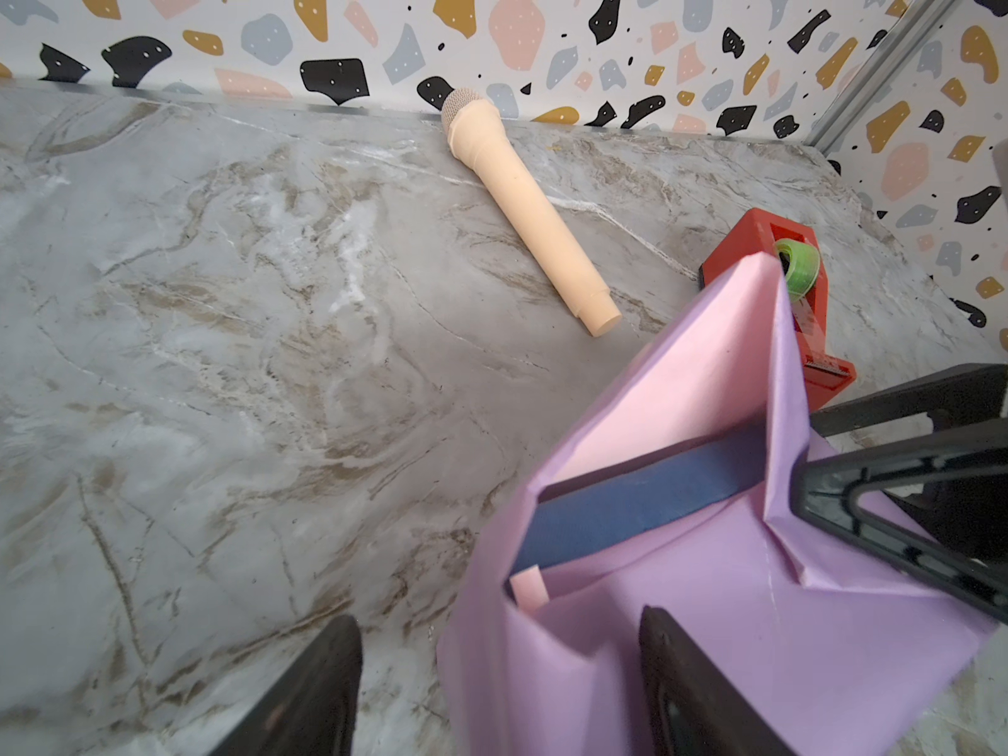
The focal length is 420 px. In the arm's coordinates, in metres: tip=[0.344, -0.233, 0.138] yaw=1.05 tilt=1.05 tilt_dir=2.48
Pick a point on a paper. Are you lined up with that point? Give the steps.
Paper: at (722, 366)
Spot straight below the gripper: (433, 668)
Gap right in the image ≈ 0.056 m
Gap up in the image ≈ 0.061 m
Image right, in the arm's axes = (cos(yaw), sin(yaw)) = (cos(1.05), sin(1.05)) = (0.498, 0.867)
Image up, in the arm's axes = (-sin(yaw), cos(yaw)) = (-0.867, 0.498)
Move = gap right · image right + gap up · image up = 0.056 · (0.498, 0.867) + 0.061 · (-0.867, 0.498) = (-0.025, 0.079) m
Goal = tip + move = (0.344, -0.233) + (-0.025, 0.079) = (0.319, -0.154) m
Distance to move = √((-0.025)² + 0.079²) = 0.083 m
Lined up (within 0.02 m)? 0.083 ≥ 0.02, so no
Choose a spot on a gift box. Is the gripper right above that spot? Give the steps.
Gift box: at (637, 505)
Spot straight below the gripper: (433, 668)
Gap right in the image ≈ 0.036 m
Gap up in the image ≈ 0.030 m
Image right, in the arm's axes = (cos(yaw), sin(yaw)) = (cos(1.05), sin(1.05)) = (0.498, 0.867)
Image up, in the arm's axes = (-sin(yaw), cos(yaw)) = (-0.867, 0.498)
Move = gap right · image right + gap up · image up = 0.036 · (0.498, 0.867) + 0.030 · (-0.867, 0.498) = (-0.008, 0.046) m
Goal = tip + move = (0.344, -0.233) + (-0.008, 0.046) = (0.336, -0.187) m
Distance to move = √((-0.008)² + 0.046²) = 0.047 m
Lined up (within 0.02 m)? 0.047 ≥ 0.02, so no
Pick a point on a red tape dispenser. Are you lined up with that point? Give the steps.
Red tape dispenser: at (772, 233)
Spot straight below the gripper: (433, 668)
Gap right in the image ≈ 0.227 m
Gap up in the image ≈ 0.263 m
Image right, in the arm's axes = (cos(yaw), sin(yaw)) = (cos(1.05), sin(1.05)) = (0.498, 0.867)
Image up, in the arm's axes = (-sin(yaw), cos(yaw)) = (-0.867, 0.498)
Move = gap right · image right + gap up · image up = 0.227 · (0.498, 0.867) + 0.263 · (-0.867, 0.498) = (-0.115, 0.328) m
Goal = tip + move = (0.344, -0.233) + (-0.115, 0.328) = (0.229, 0.095) m
Distance to move = √((-0.115)² + 0.328²) = 0.348 m
Lined up (within 0.02 m)? 0.348 ≥ 0.02, so no
